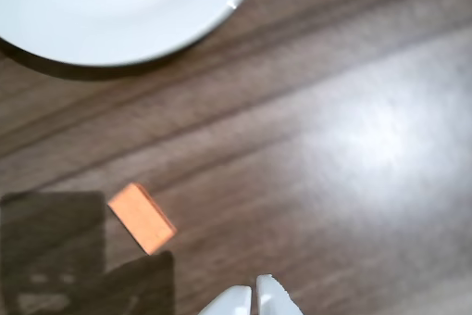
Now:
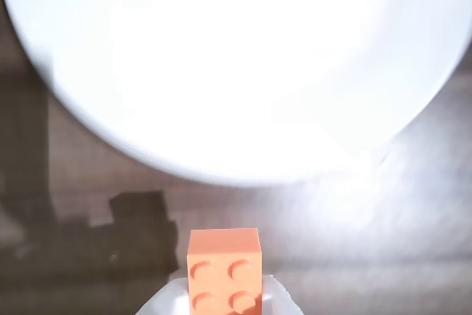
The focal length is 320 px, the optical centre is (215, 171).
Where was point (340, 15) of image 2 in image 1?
out of view
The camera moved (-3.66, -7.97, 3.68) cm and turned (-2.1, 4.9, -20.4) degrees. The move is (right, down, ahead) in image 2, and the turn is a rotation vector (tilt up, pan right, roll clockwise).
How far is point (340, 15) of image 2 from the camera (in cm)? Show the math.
Match in image 1: out of view, so can't triangulate
Depth by eye ≈ 13.2 cm
